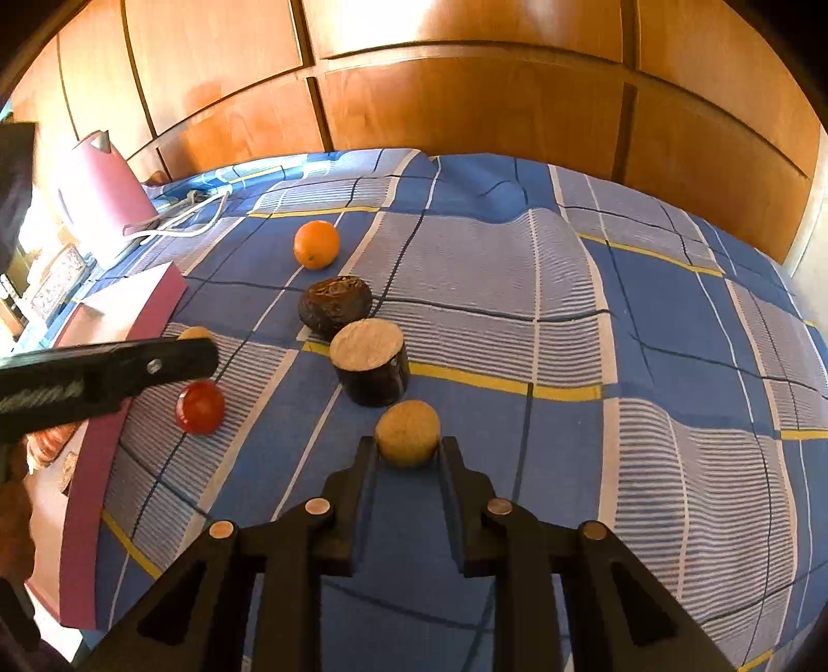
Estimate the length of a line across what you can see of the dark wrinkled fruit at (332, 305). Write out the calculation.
True size ≈ 4.3 cm
Endpoints: (304, 323), (367, 283)
Size in pixels = √((367 − 304)² + (323 − 283)²) = 75 px
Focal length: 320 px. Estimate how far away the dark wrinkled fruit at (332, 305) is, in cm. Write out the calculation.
Depth = focal length × true size ÷ size in pixels = 320 × 4.3 ÷ 75 = 18.3 cm
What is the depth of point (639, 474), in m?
0.104
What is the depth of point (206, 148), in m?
0.377
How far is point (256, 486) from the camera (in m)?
0.128
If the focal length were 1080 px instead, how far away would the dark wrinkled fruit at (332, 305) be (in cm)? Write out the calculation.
Depth = focal length × true size ÷ size in pixels = 1080 × 4.3 ÷ 75 = 61.9 cm
